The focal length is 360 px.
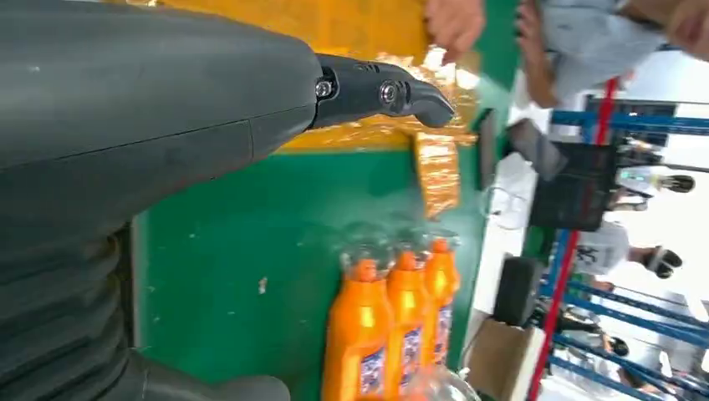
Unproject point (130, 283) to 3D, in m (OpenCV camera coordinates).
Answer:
(-0.157, 0.055, 0.243)

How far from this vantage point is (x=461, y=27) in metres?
0.45

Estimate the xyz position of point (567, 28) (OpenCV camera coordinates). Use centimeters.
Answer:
(38.1, -32.1, 65.3)

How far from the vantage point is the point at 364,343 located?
386mm

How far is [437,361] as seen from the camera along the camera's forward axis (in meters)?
0.57

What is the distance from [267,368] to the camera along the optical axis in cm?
36.6

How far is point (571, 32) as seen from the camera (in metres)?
0.65

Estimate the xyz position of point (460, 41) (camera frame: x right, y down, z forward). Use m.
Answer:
(0.129, -0.209, 0.461)

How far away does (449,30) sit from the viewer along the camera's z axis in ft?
1.46

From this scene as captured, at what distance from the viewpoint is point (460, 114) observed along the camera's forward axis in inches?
22.45

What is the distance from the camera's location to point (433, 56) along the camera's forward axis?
467mm

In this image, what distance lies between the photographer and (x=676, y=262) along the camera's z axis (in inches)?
82.22
